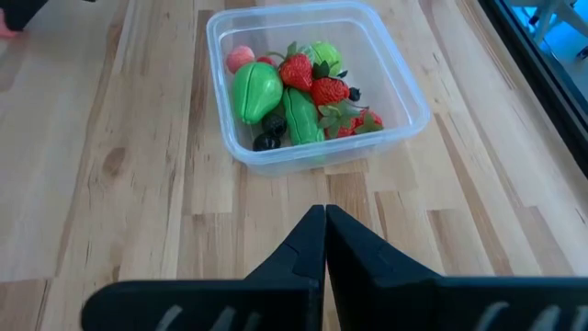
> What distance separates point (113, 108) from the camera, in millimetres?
Approximately 306 millimeters
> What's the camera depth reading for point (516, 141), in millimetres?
Approximately 331 millimeters
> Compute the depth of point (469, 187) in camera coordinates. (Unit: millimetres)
Approximately 299 millimeters
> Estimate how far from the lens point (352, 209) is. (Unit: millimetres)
Approximately 277 millimeters
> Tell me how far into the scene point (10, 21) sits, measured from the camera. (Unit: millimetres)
Approximately 314 millimeters
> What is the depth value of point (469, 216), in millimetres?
Approximately 284 millimeters
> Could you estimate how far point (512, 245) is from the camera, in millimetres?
Approximately 274 millimeters
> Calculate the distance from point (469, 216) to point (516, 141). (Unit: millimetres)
Approximately 120 millimeters
